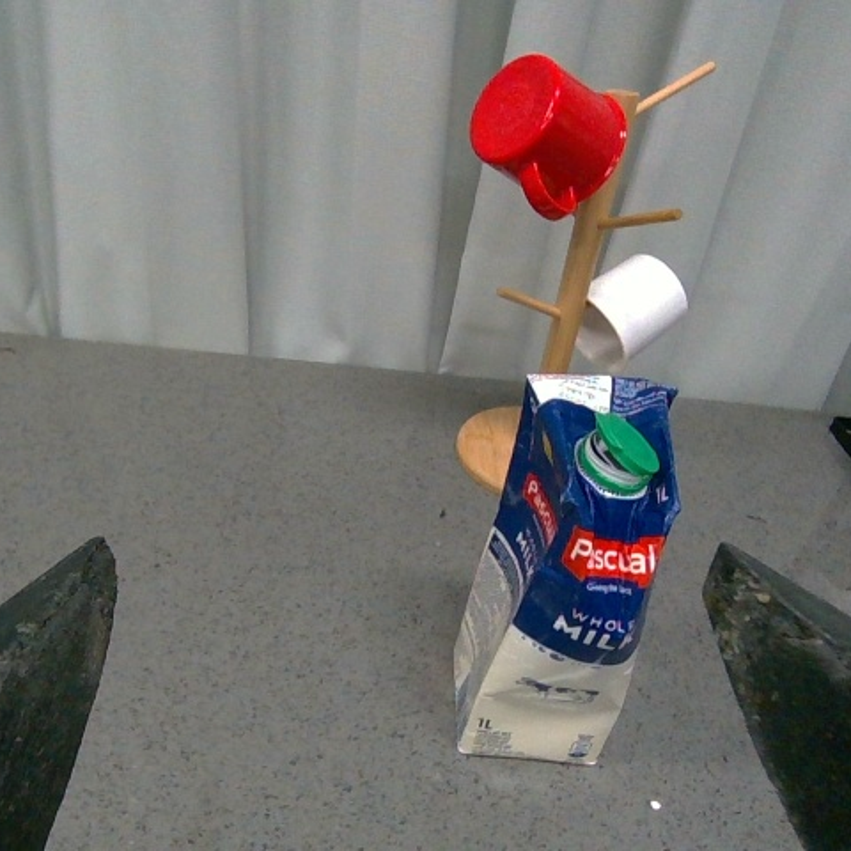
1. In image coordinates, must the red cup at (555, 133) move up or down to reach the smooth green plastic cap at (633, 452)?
Down.
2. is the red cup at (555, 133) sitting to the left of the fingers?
Nope.
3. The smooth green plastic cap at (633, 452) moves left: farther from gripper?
Nope.
